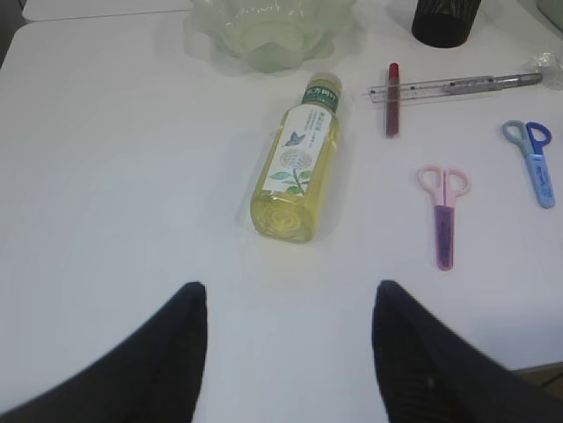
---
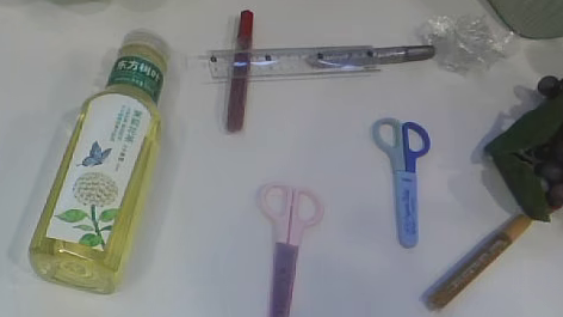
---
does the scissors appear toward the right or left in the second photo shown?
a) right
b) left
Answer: a)
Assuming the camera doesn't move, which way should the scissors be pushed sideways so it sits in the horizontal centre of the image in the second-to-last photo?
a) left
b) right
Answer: a)
